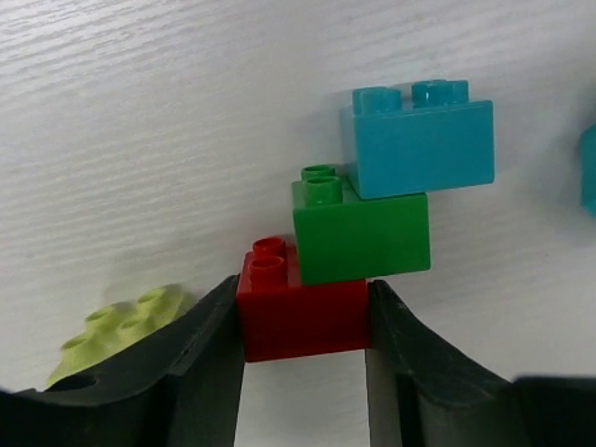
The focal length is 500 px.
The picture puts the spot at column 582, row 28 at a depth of 134 mm.
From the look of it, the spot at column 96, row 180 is 143 mm from the camera.
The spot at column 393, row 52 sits 135 mm from the camera.
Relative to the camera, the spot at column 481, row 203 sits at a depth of 147 mm.
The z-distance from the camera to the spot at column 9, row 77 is 135 mm.
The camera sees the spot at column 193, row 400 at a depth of 86 mm.
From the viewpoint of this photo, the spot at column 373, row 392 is 112 mm away.
